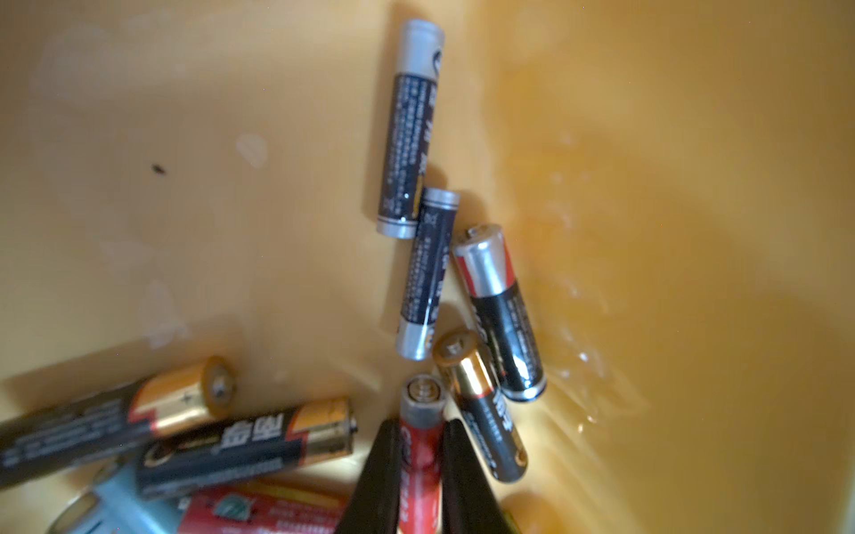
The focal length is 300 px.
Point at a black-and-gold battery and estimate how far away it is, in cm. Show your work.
Position in the image: (108, 423)
Opposite edges: (104, 392), (123, 452)
Span in pixels = √((123 - 104)² + (452 - 392)²) = 63 px
Real span ≈ 1.4 cm
Distance = focal length × real span / span in pixels = 300 × 1.4 / 63 = 6.7 cm
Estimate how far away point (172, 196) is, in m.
0.065
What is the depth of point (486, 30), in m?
0.067
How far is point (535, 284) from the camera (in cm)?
8.0
